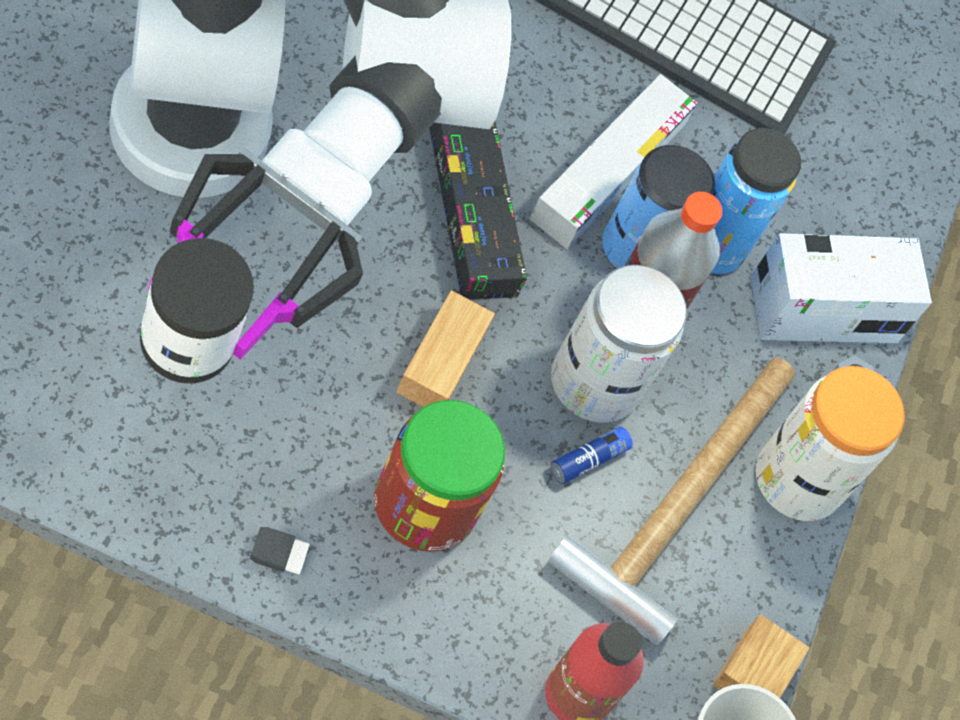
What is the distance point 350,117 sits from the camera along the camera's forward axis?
5.254ft

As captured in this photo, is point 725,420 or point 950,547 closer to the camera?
point 725,420

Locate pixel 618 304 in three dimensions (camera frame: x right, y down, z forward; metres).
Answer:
(0.109, -0.044, 1.715)

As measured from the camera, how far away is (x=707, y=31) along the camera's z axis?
201.8 centimetres

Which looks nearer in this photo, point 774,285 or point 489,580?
point 489,580

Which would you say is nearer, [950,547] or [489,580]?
[489,580]

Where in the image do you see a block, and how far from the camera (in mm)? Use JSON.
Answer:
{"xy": [445, 351], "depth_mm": 1784}

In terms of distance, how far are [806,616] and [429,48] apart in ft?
1.843

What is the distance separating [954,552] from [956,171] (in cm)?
91.9

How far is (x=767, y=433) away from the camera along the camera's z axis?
1855 millimetres

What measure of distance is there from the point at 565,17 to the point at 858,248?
357 mm

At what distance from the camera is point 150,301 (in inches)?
58.61

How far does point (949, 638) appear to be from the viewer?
2.768m

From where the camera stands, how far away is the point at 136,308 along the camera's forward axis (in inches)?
69.90

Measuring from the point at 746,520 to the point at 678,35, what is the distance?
47.6cm

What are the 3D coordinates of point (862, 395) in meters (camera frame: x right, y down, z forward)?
(0.302, 0.028, 1.722)

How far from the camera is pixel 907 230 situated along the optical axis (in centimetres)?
198.6

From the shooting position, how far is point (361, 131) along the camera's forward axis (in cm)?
160.0
